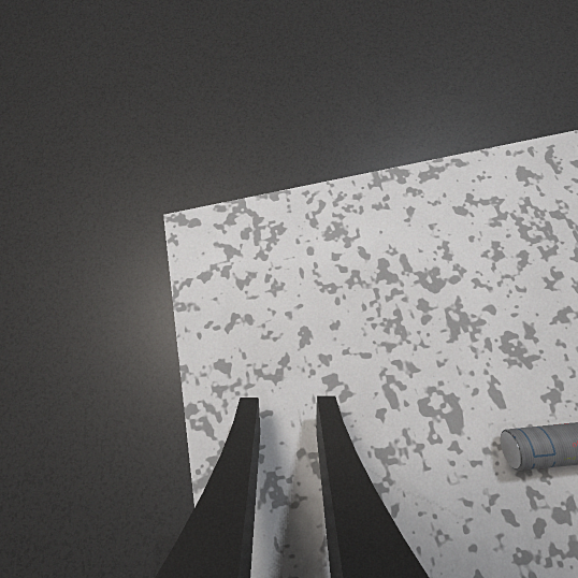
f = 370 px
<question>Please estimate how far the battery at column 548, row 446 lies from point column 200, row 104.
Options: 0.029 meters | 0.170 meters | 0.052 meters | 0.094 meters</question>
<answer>0.170 meters</answer>
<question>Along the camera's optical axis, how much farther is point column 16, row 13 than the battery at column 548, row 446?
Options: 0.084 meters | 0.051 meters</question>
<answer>0.084 meters</answer>
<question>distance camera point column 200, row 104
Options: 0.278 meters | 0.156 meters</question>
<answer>0.156 meters</answer>
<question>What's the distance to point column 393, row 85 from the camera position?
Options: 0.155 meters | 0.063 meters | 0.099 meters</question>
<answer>0.155 meters</answer>
